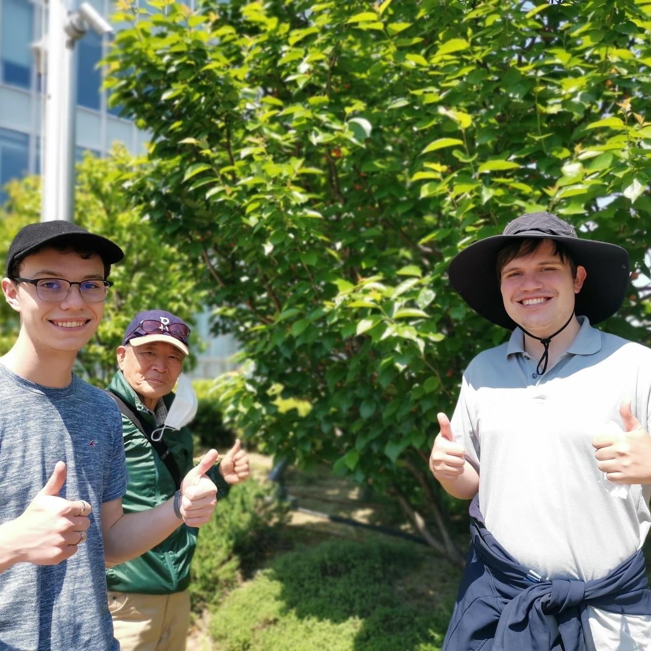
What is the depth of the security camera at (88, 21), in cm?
430.1
